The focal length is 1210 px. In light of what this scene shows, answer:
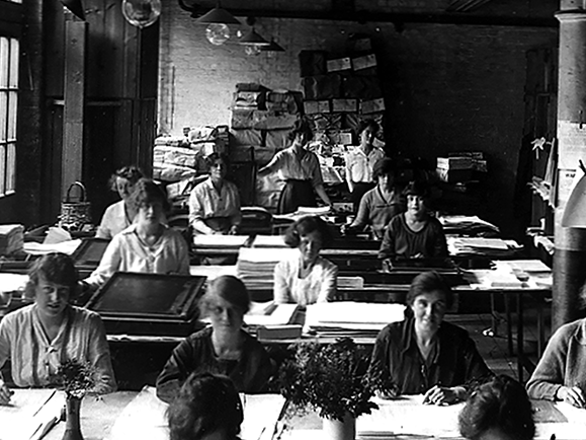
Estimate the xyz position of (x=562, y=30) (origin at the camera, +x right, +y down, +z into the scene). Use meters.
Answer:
(1.62, -1.14, 7.27)

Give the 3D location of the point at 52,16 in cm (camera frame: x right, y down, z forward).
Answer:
(-234, -197, 1212)

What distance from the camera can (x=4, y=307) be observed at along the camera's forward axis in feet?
20.8

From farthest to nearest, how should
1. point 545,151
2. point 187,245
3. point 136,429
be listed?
1. point 545,151
2. point 187,245
3. point 136,429

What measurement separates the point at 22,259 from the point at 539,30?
9.19 meters

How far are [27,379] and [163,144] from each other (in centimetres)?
979

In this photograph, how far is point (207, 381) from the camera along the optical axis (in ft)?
10.5

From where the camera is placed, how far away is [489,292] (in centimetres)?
798

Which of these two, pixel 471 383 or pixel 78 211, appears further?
pixel 78 211

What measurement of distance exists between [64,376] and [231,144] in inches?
429

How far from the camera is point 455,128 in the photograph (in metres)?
15.5

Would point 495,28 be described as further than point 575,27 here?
Yes

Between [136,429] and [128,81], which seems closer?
[136,429]

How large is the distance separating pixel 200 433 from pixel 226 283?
1724 mm

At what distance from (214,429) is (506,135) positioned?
12.8 meters

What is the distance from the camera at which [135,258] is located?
7.06 m

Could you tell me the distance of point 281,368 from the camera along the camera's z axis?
4401 mm

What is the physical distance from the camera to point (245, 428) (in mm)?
4291

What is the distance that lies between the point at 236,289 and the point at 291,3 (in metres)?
10.8

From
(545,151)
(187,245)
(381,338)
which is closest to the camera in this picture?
(381,338)

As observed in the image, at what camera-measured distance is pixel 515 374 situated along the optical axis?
8420 millimetres

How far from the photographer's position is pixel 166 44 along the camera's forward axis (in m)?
15.1

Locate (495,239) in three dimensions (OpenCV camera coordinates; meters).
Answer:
(1.65, 0.16, 9.77)
